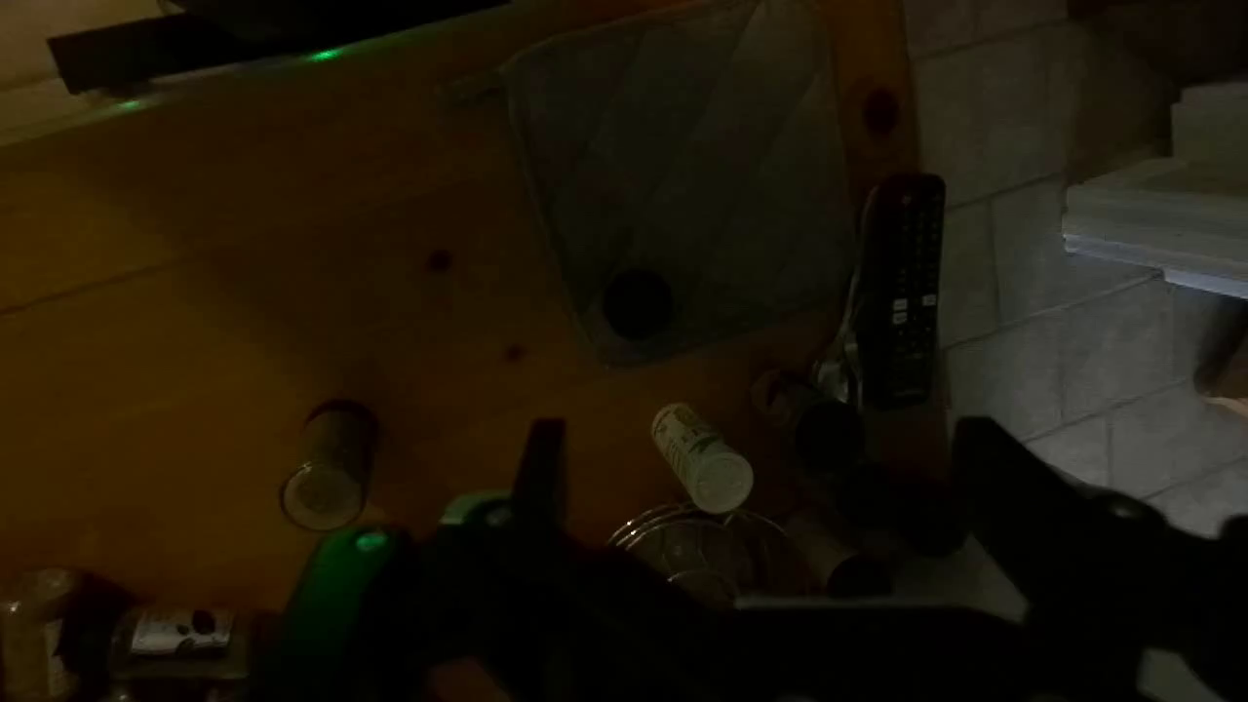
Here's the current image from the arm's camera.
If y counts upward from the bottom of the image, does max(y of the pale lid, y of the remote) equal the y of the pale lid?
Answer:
no
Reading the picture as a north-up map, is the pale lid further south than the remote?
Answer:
yes
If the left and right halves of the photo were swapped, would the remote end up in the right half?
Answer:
no
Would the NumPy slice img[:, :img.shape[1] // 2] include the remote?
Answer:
no
